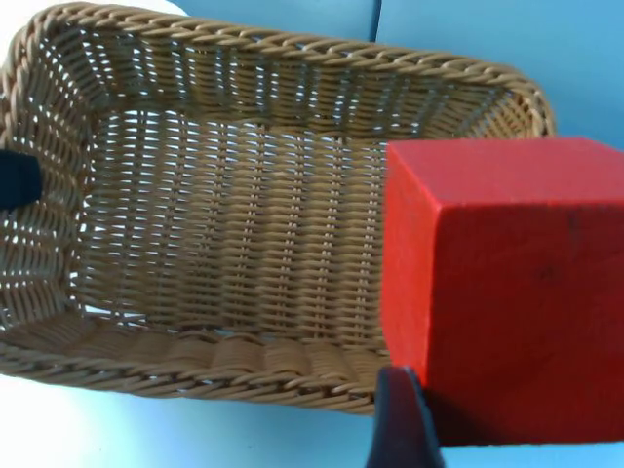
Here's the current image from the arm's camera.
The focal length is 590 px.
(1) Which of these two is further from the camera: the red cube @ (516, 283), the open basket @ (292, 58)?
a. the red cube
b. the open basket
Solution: b
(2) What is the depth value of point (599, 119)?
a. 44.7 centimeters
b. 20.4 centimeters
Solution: a
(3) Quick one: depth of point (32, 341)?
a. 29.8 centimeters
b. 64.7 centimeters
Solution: a
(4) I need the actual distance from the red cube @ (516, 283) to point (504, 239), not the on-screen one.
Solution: 0.8 centimeters
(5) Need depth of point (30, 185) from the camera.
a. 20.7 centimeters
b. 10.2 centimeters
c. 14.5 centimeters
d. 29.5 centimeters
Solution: d
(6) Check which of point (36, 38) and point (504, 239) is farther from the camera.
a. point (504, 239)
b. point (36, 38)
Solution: b
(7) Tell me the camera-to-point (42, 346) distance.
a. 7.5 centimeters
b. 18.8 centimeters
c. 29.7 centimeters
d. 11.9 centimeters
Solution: c
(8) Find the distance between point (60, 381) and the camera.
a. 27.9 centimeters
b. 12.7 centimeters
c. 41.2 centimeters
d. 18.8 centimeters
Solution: a
